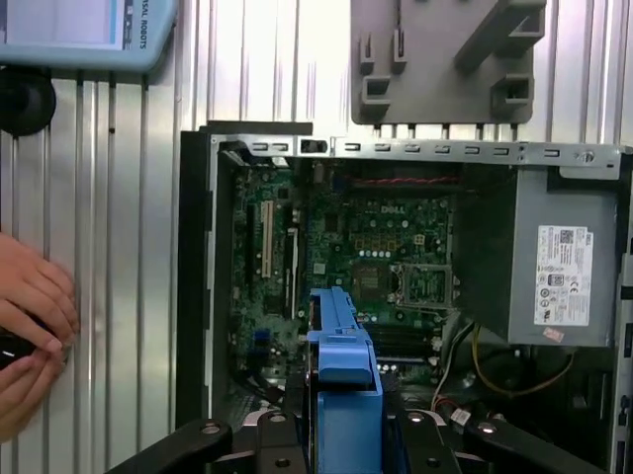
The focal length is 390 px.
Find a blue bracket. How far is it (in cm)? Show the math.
Position in the image: (350, 394)
Endpoints: (319, 383), (379, 378)
Apparent size = √((379 - 319)² + (383 - 378)²) = 60 px
True size ≈ 2.1 cm
Depth = focal length × true size / apparent size = 390 × 2.1 / 60 = 13.7 cm
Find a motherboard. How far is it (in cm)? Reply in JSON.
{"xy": [323, 236], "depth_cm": 44.9}
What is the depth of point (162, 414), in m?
0.481
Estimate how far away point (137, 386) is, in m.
0.483
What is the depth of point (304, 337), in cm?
43.5
